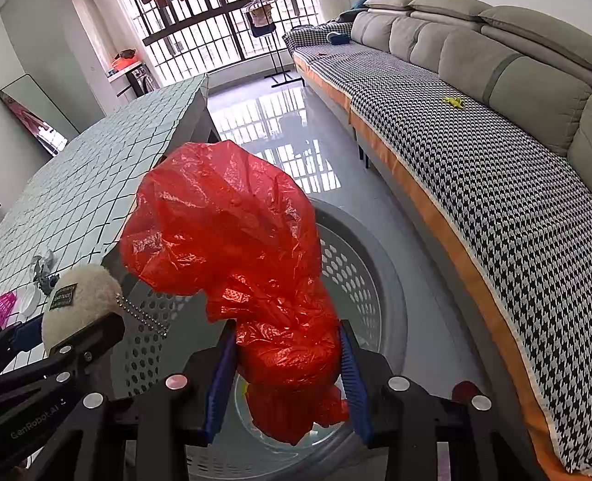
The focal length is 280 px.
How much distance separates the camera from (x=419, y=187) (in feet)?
2.33

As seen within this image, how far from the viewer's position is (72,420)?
0.04 m

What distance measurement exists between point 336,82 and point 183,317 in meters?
1.35

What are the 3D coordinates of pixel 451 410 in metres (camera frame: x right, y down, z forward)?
(0.044, 0.046, 0.059)

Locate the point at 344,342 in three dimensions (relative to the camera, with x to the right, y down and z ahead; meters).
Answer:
(0.018, 0.037, 0.097)

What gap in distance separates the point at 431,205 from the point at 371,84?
739 millimetres

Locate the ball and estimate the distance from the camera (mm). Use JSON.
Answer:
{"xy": [78, 291], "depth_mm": 129}

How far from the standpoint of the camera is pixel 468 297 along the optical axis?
0.59 meters

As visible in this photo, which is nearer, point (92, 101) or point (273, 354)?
point (273, 354)

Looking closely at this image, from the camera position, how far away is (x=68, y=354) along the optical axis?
0.09m

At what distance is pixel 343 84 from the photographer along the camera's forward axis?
3.912ft

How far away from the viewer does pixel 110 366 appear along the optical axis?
19.0 centimetres

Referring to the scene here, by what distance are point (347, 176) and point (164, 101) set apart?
1.04 metres

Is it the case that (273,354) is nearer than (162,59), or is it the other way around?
(273,354)

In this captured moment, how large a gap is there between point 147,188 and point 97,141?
75.7 cm

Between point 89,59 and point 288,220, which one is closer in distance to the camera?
point 288,220

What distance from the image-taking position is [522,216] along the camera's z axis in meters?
0.48

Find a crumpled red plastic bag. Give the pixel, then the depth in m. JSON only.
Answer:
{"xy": [230, 236], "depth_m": 0.103}

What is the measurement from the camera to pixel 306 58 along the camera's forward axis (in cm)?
178.3
